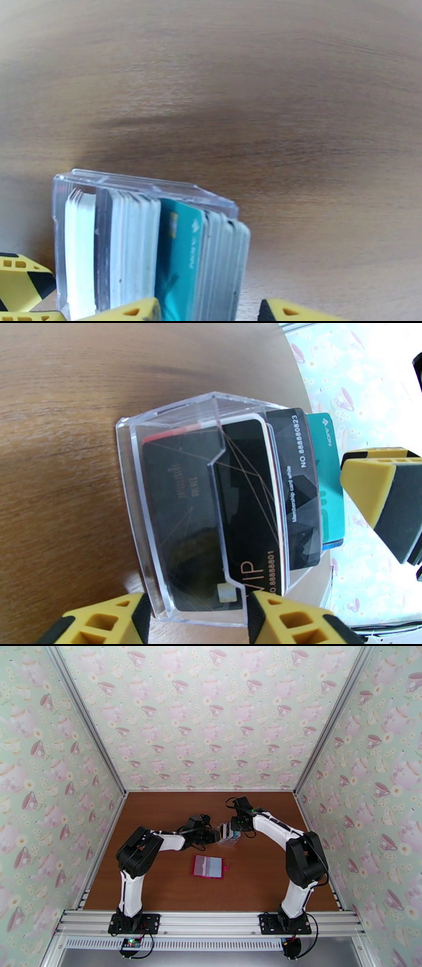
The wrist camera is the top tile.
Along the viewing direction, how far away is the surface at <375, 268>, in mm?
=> It's about 163 millimetres away.
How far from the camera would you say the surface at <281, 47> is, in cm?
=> 17.6 centimetres or so.
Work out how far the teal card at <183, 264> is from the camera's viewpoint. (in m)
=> Around 0.097 metres.
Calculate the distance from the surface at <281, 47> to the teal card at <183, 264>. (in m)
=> approx 0.156 metres
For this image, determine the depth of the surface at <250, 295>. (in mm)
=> 167 millimetres, roughly.
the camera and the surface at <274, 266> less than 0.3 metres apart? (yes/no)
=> yes
